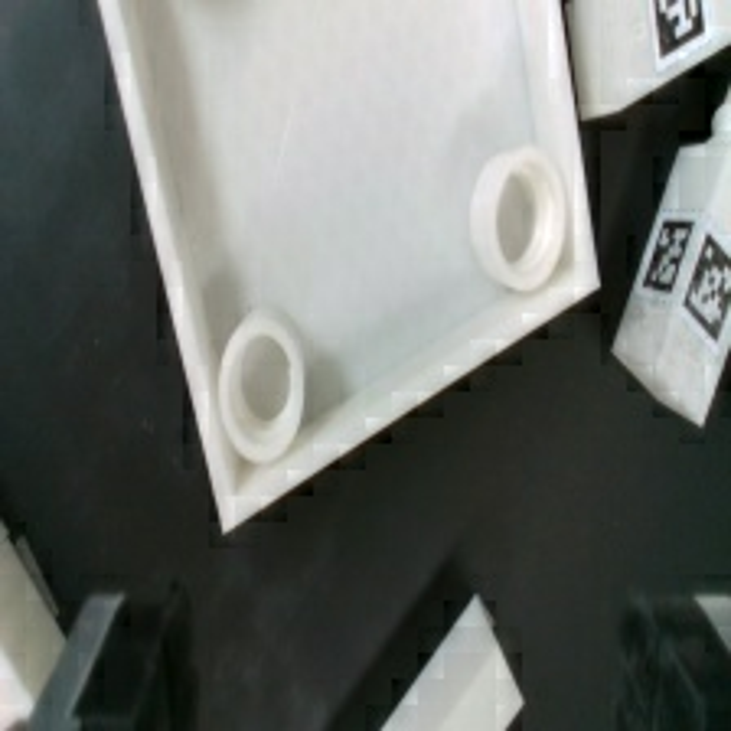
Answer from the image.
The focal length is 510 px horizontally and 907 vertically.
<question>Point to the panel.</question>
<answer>(344, 197)</answer>
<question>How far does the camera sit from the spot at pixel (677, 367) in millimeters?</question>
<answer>around 223 millimetres</answer>
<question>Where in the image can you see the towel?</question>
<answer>I can't spot any towel.</answer>
